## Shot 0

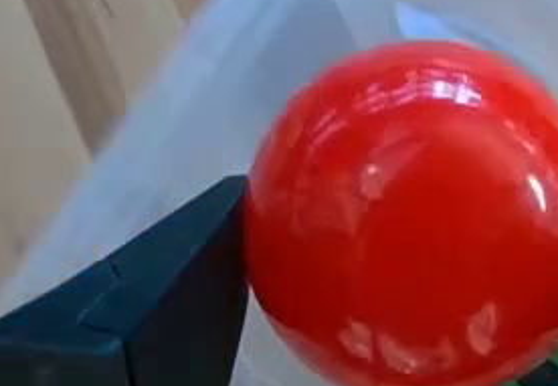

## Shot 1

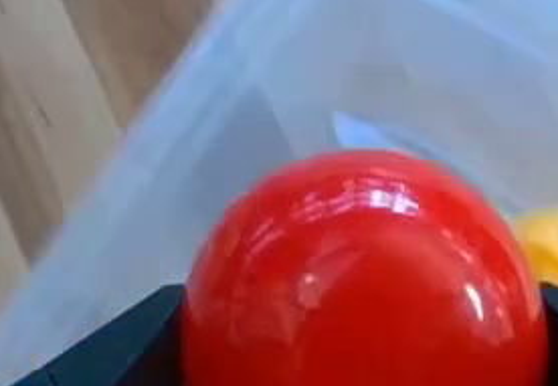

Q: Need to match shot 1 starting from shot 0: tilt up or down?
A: up
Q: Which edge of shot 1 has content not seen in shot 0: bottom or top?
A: top
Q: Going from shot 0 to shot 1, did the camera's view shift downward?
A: no
